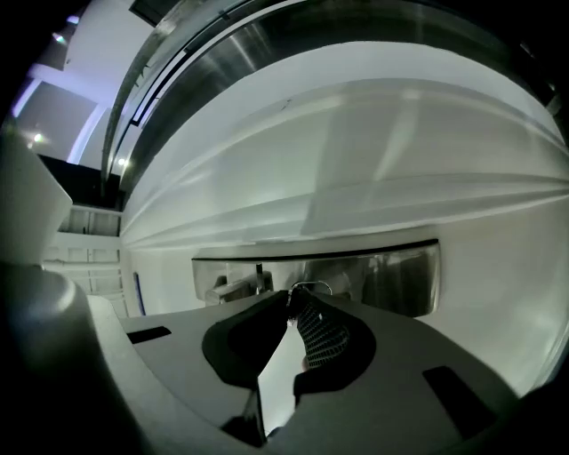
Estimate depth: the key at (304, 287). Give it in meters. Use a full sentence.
The key at (304, 287) appears at a camera distance of 0.118 m.

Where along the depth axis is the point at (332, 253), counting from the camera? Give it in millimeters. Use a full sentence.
The point at (332, 253) lies at roughly 119 mm from the camera.

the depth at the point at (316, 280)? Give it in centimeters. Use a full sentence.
The point at (316, 280) appears at a camera distance of 11.5 cm.

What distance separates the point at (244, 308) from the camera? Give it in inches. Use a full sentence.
Relative to the camera, the point at (244, 308) sits at a depth of 3.0 in.

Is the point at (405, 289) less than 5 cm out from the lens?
No.

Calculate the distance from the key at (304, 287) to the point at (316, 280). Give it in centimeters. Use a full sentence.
The distance from the key at (304, 287) to the point at (316, 280) is 1.3 cm.

